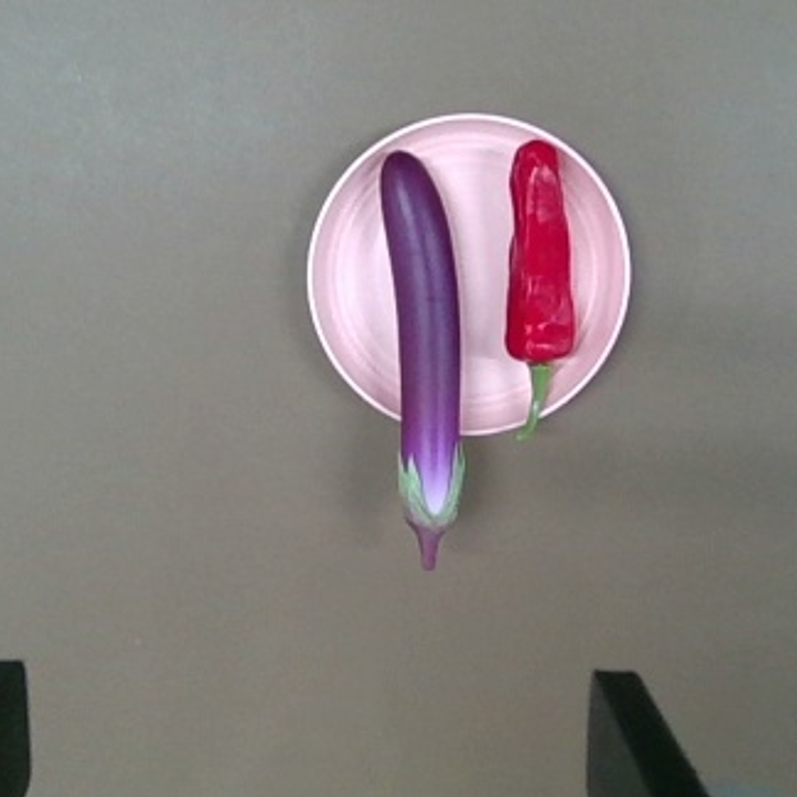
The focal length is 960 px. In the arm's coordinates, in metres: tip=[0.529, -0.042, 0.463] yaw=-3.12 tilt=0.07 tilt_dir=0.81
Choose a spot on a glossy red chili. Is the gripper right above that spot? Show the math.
Glossy red chili: pixel (539, 323)
Spot straight below the gripper: (390, 363)
Offset right in the image ≈ 0.091 m
Offset up in the image ≈ 0.029 m
Image right, in the arm's axes = (cos(yaw), sin(yaw)) = (cos(-3.12), sin(-3.12)) = (-1.000, -0.022)
Image up, in the arm's axes = (-sin(yaw), cos(yaw)) = (0.022, -1.000)
Move = offset right · image right + offset up · image up = 0.091 · (-1.000, -0.022) + 0.029 · (0.022, -1.000) = (-0.090, -0.031) m
New position = tip + move = (0.529, -0.042) + (-0.090, -0.031) = (0.439, -0.073) m
Distance to move = √((-0.090)² + (-0.031)²) = 0.095 m
Lined up (within 0.02 m)? 0.095 ≥ 0.02, so no
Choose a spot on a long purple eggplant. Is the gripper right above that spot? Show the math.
Long purple eggplant: pixel (414, 207)
Spot straight below the gripper: (390, 363)
Offset right in the image ≈ 0.017 m
Offset up in the image ≈ 0.098 m
Image right, in the arm's axes = (cos(yaw), sin(yaw)) = (cos(-3.12), sin(-3.12)) = (-1.000, -0.022)
Image up, in the arm's axes = (-sin(yaw), cos(yaw)) = (0.022, -1.000)
Move = offset right · image right + offset up · image up = 0.017 · (-1.000, -0.022) + 0.098 · (0.022, -1.000) = (-0.015, -0.098) m
New position = tip + move = (0.529, -0.042) + (-0.015, -0.098) = (0.514, -0.140) m
Distance to move = √((-0.015)² + (-0.098)²) = 0.099 m
Lined up (within 0.02 m)? 0.099 ≥ 0.02, so no
